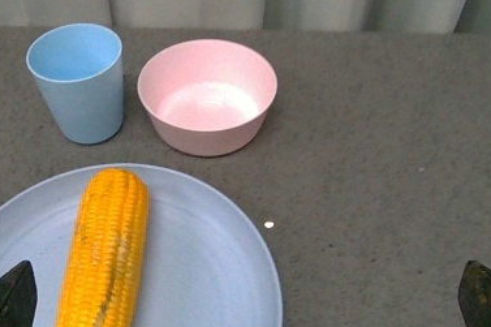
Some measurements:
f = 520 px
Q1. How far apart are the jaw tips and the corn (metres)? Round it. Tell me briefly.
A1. Around 0.23 m, I'd say.

